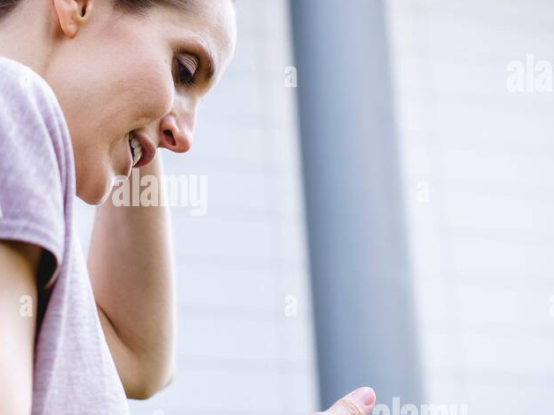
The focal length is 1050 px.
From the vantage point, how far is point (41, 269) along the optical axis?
565 mm

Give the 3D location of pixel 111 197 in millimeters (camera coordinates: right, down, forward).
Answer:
(-164, -10, 1032)

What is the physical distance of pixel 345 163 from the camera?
9.01ft

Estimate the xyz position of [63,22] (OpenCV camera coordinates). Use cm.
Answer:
(-16, -14, 77)

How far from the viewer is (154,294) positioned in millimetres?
995

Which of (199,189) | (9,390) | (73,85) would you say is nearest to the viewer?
(9,390)

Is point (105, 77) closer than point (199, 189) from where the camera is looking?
Yes

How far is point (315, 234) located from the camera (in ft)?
9.03

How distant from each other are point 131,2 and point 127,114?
0.08 meters

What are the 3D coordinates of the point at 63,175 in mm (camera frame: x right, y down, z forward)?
(-121, -18, 587)

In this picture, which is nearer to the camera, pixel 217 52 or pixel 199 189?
pixel 217 52

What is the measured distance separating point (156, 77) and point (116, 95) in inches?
1.3

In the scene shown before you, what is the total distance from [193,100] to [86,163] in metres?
0.12

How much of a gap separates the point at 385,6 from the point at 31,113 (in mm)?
2484

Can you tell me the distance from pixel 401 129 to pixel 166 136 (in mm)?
2997

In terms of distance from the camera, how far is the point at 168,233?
3.37ft

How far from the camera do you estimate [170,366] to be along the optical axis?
1011 millimetres

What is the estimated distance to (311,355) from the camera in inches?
136

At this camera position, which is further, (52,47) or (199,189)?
(199,189)

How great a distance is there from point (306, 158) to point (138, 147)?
1.98 metres

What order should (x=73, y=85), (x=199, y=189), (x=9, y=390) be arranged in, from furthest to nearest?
(x=199, y=189)
(x=73, y=85)
(x=9, y=390)

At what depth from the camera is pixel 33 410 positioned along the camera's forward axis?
588 millimetres

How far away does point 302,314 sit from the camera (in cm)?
341
